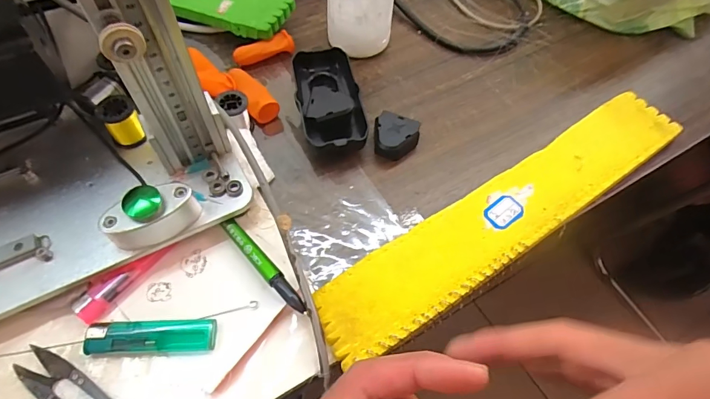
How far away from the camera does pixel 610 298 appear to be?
1.01m

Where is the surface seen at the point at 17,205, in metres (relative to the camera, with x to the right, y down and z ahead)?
(-0.239, 0.004, 0.300)

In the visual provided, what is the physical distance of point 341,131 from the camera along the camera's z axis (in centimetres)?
35.7

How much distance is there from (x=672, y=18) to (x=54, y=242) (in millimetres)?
582

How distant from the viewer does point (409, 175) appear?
13.87 inches

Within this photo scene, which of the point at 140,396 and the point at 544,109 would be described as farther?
the point at 544,109

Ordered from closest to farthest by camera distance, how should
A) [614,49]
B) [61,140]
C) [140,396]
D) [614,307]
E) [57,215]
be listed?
[140,396]
[57,215]
[61,140]
[614,49]
[614,307]

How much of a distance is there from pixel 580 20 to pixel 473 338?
0.40 m

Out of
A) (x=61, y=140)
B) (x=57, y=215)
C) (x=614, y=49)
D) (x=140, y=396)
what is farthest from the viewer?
(x=614, y=49)

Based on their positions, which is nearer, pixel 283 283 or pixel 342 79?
pixel 283 283

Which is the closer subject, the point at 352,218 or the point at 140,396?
the point at 140,396

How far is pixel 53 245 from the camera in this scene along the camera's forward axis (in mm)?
285

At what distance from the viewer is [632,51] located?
0.43 m

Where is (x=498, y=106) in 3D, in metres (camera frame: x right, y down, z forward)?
(0.131, -0.085, 0.388)

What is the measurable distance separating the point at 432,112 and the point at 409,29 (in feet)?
0.37

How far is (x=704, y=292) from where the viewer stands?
0.92 metres

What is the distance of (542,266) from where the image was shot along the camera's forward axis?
1.09 meters

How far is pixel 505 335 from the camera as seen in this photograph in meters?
0.20

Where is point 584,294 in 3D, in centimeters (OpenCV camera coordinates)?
(56.9, 23.5, 105.2)

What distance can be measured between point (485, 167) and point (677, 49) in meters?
0.27

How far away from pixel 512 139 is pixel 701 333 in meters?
0.89

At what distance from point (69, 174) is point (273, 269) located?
171mm

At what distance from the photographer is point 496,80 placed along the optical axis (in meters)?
0.41
